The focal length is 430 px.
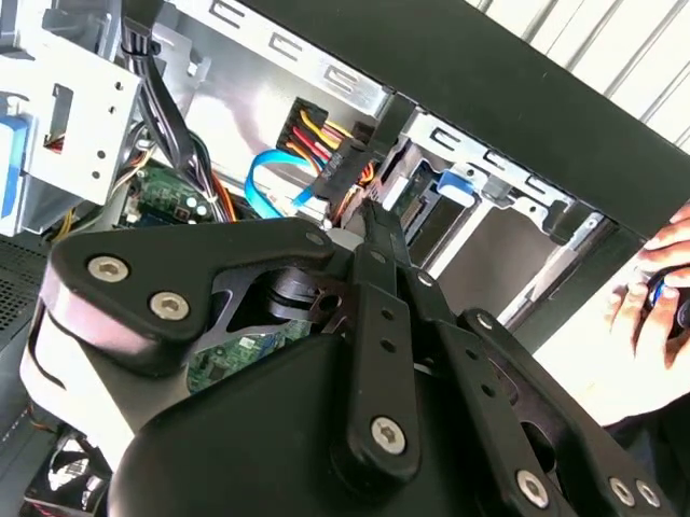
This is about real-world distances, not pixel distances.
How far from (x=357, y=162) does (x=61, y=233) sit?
296mm

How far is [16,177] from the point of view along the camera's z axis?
0.18 metres

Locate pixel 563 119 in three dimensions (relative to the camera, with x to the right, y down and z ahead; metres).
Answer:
(0.083, -0.051, 0.159)

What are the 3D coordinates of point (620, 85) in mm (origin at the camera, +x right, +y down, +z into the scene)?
(211, -129, 322)

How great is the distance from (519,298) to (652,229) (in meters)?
0.06

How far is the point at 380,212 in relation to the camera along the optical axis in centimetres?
15.7

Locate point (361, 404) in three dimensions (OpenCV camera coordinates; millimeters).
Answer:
(3, 24, 68)

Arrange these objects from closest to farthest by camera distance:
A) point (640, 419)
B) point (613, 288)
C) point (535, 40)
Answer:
point (535, 40) → point (613, 288) → point (640, 419)

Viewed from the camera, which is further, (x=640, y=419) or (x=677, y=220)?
(x=640, y=419)

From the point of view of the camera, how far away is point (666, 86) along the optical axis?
0.32 m

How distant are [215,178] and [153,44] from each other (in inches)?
4.17

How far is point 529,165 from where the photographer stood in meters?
0.17

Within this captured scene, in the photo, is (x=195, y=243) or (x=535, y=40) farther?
(x=535, y=40)

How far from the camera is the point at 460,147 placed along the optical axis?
16.9 cm

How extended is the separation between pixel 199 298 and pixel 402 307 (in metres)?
0.05

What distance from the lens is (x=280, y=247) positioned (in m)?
0.11

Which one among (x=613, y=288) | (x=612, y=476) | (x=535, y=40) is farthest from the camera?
(x=613, y=288)

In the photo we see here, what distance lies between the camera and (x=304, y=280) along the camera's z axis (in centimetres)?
11.4

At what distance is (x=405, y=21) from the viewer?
0.14 m

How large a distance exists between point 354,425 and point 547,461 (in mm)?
61

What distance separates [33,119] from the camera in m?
0.17

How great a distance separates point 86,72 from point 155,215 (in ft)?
0.67

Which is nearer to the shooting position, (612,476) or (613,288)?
(612,476)
